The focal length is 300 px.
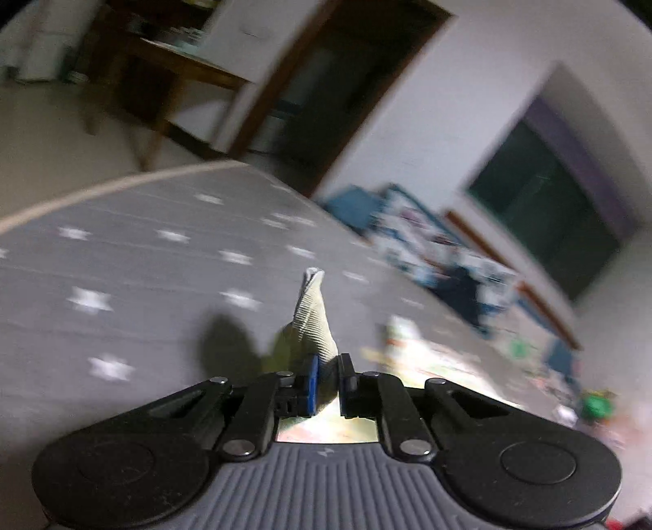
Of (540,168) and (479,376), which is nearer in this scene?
(479,376)

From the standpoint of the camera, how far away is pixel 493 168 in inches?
93.20

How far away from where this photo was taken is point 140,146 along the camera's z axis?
5.835 ft

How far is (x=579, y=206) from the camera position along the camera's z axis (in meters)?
2.21

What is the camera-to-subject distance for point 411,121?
5.952 ft

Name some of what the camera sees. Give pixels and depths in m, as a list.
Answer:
- wooden table (183,69): 1.253 m

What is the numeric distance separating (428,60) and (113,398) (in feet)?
7.66

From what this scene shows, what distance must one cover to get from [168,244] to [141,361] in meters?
0.15

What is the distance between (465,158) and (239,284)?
204.2 cm

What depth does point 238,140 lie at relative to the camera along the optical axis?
214.2 centimetres

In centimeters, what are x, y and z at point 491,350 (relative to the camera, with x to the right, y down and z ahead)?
(39.4, 15.5, 65.3)

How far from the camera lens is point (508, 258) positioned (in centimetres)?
238.4

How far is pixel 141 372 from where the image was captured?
171 millimetres

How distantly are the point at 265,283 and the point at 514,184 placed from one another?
113.63 inches

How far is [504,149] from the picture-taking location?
2262 mm

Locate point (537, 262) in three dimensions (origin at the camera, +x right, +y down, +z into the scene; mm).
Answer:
(1982, -231, 2403)

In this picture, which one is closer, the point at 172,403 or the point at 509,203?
the point at 172,403

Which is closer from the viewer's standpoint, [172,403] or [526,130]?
[172,403]
